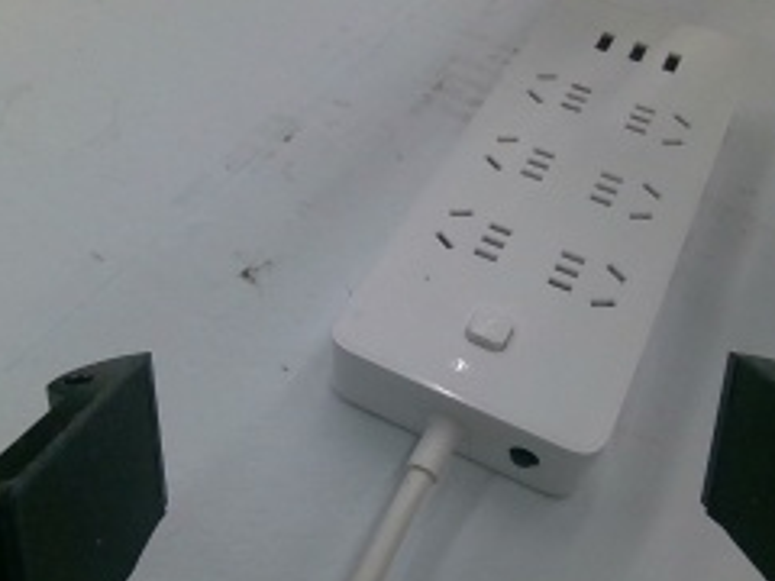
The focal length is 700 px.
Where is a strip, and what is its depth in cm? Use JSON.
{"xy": [550, 224], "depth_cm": 23.4}
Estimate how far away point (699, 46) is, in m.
0.29
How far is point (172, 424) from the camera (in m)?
0.23
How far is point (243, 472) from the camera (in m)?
0.22
